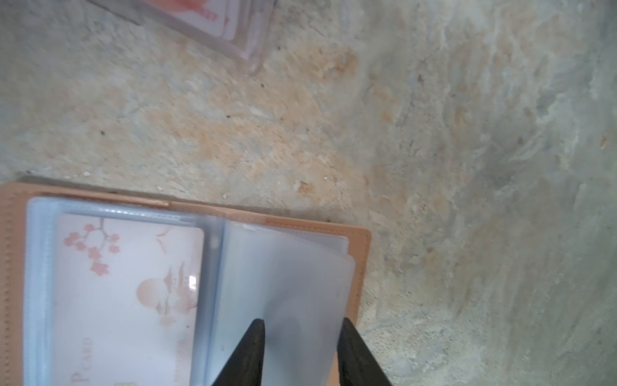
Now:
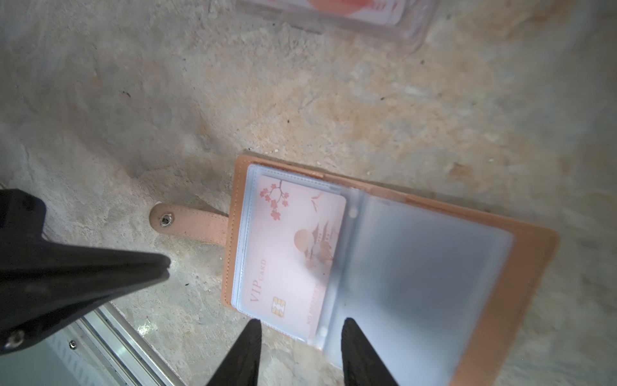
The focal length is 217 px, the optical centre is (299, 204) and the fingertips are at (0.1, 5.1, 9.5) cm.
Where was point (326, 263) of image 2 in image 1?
[189, 313]
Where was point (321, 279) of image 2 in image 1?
[185, 334]
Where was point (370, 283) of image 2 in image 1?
[244, 317]
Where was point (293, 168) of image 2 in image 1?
[120, 197]
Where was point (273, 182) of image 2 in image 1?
[88, 222]
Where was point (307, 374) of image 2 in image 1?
out of view
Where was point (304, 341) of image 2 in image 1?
out of view
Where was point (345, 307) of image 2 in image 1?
[222, 352]
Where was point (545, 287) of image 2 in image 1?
[368, 270]
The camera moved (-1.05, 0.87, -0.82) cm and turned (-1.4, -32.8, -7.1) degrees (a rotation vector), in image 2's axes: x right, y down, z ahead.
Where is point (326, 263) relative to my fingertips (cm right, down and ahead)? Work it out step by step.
Same point in image 1: (189, 313)
Lens distortion: small, but non-square pixels can throw off triangulation
Depth by eye: about 12.8 cm
Right of the camera: about 1.6 cm
Down from the camera: about 3.2 cm
Offset = (right, down, depth) - fingertips = (1.6, 3.2, 12.8) - (0.1, 5.1, 9.5) = (1.5, -1.9, 3.3) cm
Would closing now pinch that exact spot? no
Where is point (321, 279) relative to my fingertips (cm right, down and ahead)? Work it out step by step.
Same point in image 1: (185, 334)
Lens distortion: small, but non-square pixels can throw off triangulation
Depth by eye: about 13.0 cm
Right of the camera: about 1.4 cm
Down from the camera: about 4.2 cm
Offset = (right, down, depth) - fingertips = (1.4, 4.2, 13.0) - (0.1, 5.1, 9.5) = (1.3, -0.9, 3.5) cm
Would closing now pinch that exact spot? no
